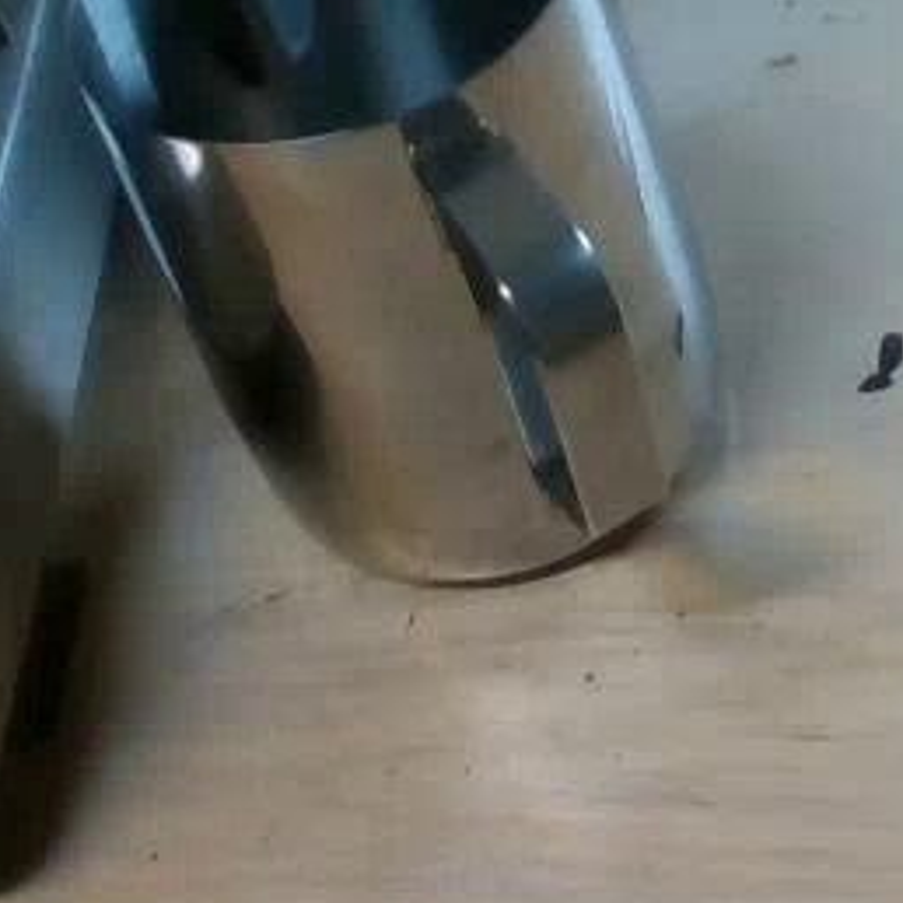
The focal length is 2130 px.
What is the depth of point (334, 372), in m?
0.301
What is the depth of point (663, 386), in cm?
32.0
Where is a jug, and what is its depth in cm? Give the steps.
Location: (418, 229)
Edge pixels: (169, 266), (641, 121)
Span in the image = √((641 - 169)² + (266 - 121)²) = 494 px
Physical span ≈ 6.9 cm
Depth = focal length × physical span / span in the image = 2130 × 6.9 / 494 = 29.8 cm
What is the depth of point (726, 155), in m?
0.386
